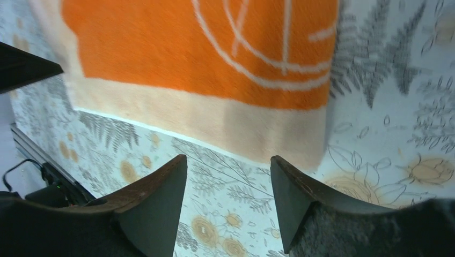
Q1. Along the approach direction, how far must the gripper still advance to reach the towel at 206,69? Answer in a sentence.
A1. Projected onto the approach axis, the distance from the fingertips to the towel at 206,69 comes to 7.8cm.

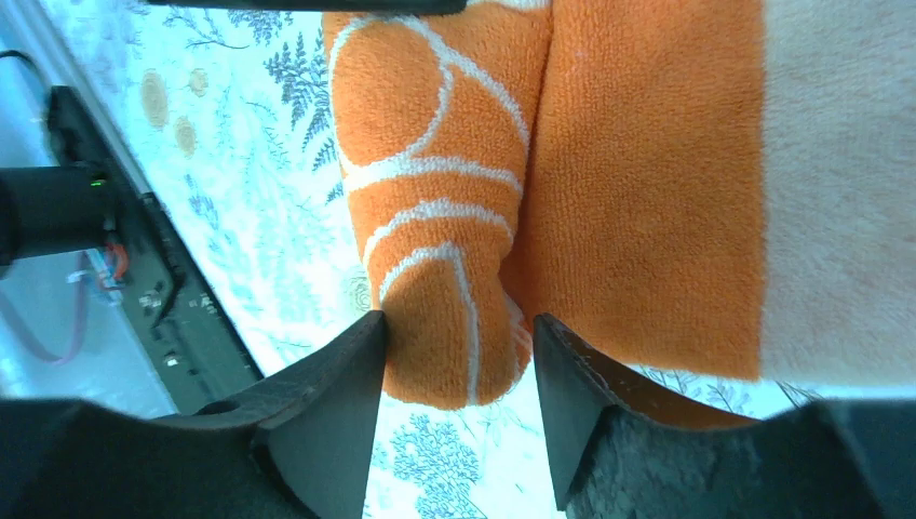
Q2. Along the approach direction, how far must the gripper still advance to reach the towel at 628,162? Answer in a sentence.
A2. Projected onto the approach axis, the distance from the fingertips to the towel at 628,162 comes to 2.7cm.

